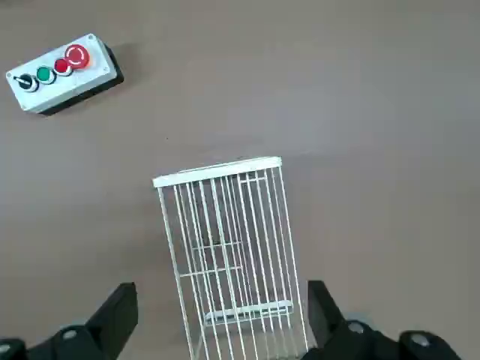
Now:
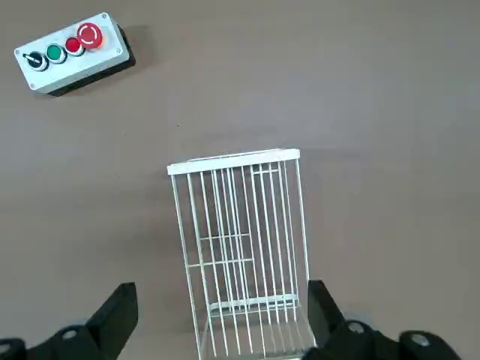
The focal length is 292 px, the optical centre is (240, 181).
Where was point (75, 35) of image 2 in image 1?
[63, 57]
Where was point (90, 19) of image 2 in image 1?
[77, 41]
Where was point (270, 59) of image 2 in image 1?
[252, 72]
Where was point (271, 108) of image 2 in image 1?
[256, 118]
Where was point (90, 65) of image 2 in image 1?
[79, 84]
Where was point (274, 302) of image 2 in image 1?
[268, 309]
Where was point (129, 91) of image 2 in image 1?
[117, 108]
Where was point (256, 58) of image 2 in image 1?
[239, 71]
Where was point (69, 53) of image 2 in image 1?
[58, 74]
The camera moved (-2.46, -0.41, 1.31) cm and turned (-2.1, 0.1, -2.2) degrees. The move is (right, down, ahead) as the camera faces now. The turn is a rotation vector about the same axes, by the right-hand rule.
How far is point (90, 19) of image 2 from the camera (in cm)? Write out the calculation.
Same point in image 1: (77, 41)
Lens distortion: small
With the camera's turn undone = (77, 41) rotated by (2.1, -0.1, 2.2) degrees = (79, 21)
Disparity in x = 79 − 90 = -11 px
Pixels from centre = 79 − 240 = -161 px
Depth = (focal length × move right − pixels from centre × move ahead) / disparity = (292 × (-2.46) − (-161) × 1.31) / (-11) = (-718.32 − (-210.91)) / (-11) = -507.41 / (-11) = 46.1 cm
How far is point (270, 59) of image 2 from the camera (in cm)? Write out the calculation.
Same point in image 1: (252, 72)
Lens distortion: small
With the camera's turn undone = (252, 72) rotated by (2.1, -0.1, 2.2) degrees = (256, 60)
Disparity in x = 256 − 270 = -14 px
Pixels from centre = 256 − 240 = 16 px
Depth = (focal length × move right − pixels from centre × move ahead) / disparity = (292 × (-2.46) − 16 × 1.31) / (-14) = (-718.32 − 20.96) / (-14) = -739.28 / (-14) = 52.8 cm
